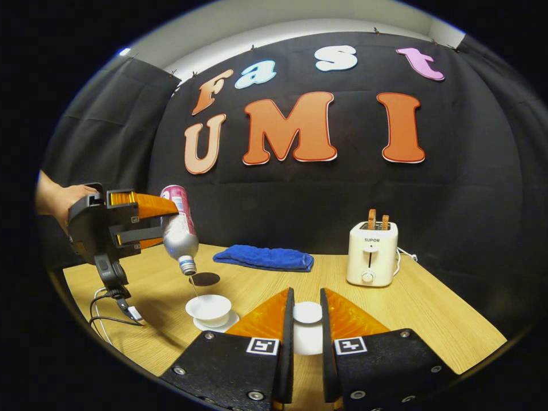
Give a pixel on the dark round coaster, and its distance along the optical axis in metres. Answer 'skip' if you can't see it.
(204, 278), 0.530 m
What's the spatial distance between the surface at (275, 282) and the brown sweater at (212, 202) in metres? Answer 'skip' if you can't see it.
skip
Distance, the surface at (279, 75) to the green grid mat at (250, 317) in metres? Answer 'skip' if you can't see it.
skip
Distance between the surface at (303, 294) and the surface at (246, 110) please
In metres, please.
0.896 m.
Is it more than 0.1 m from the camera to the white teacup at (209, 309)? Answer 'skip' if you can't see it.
Yes.
